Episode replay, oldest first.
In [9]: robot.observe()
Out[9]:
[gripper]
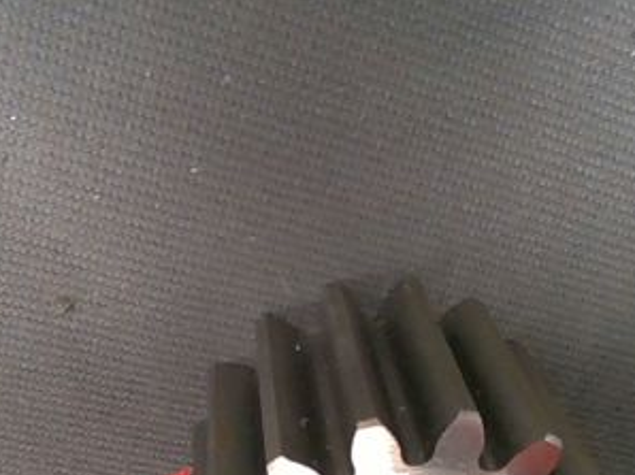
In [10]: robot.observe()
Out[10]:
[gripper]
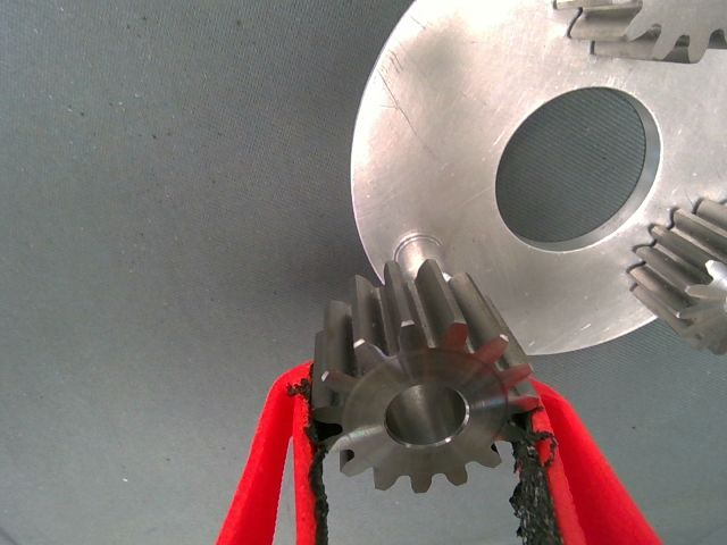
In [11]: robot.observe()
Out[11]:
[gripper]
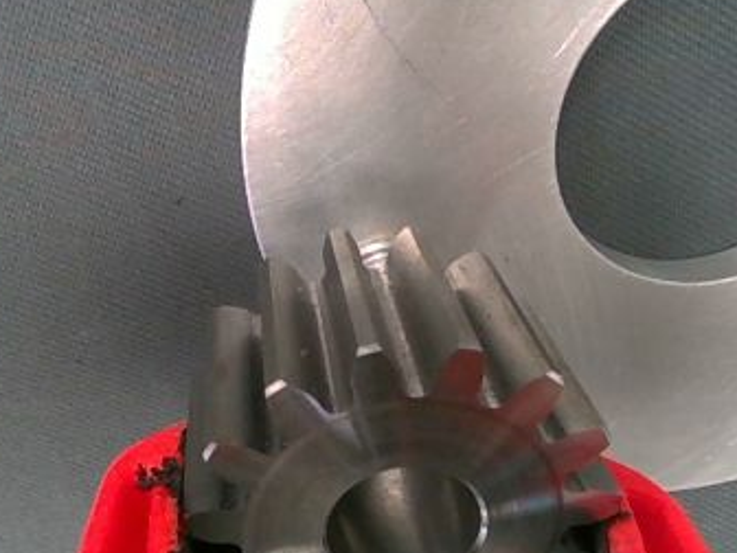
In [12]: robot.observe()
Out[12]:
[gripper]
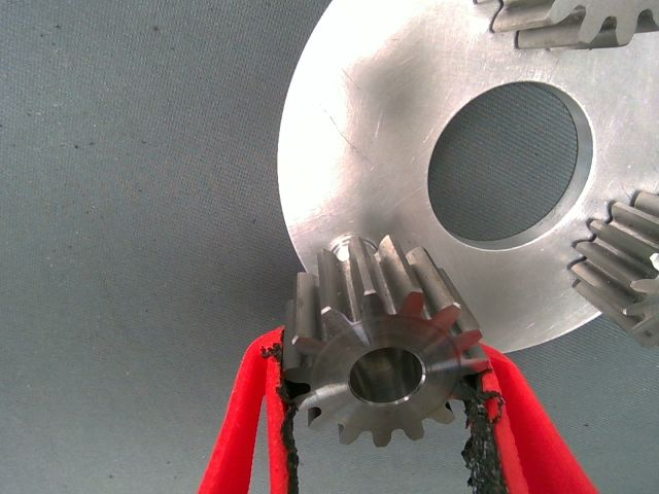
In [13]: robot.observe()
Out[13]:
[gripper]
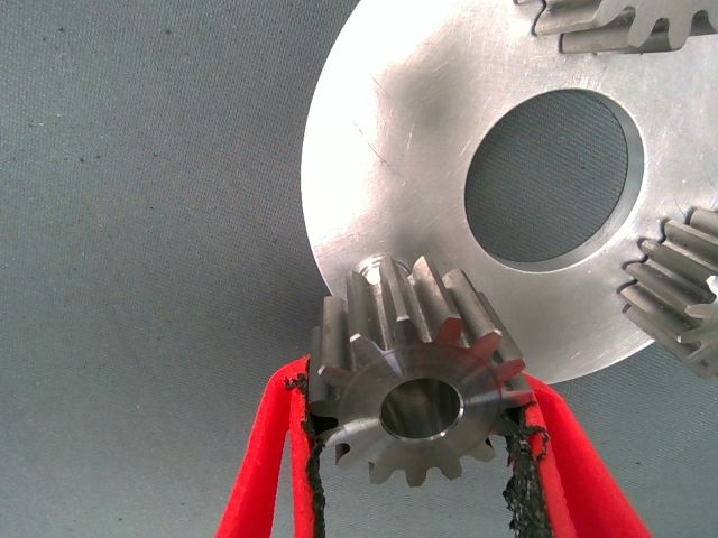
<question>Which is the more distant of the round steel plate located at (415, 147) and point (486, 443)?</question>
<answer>the round steel plate located at (415, 147)</answer>
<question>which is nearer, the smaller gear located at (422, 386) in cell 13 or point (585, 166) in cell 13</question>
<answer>the smaller gear located at (422, 386) in cell 13</answer>
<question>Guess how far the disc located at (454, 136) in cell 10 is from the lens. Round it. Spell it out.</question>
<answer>thirteen centimetres</answer>
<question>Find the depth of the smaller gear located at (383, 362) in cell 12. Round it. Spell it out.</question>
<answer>eight centimetres</answer>
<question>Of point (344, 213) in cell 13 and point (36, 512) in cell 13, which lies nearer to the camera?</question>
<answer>point (344, 213) in cell 13</answer>
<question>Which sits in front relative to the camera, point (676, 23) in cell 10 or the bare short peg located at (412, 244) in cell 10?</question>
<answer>point (676, 23) in cell 10</answer>
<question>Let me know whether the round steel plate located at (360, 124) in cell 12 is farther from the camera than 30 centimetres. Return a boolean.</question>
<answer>false</answer>
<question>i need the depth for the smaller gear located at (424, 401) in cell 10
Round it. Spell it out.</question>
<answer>eight centimetres</answer>
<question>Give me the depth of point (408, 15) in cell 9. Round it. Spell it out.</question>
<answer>eight centimetres</answer>
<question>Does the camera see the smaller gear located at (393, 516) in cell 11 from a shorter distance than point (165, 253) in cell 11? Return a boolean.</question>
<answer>true</answer>
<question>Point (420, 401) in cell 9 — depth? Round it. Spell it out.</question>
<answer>eight centimetres</answer>
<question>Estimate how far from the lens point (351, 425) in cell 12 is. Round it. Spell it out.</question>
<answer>nine centimetres</answer>
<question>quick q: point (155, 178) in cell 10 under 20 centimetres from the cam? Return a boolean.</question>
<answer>true</answer>
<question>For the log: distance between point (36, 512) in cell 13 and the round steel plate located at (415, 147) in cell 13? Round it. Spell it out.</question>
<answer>twenty centimetres</answer>
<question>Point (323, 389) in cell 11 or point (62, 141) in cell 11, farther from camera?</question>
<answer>point (62, 141) in cell 11</answer>
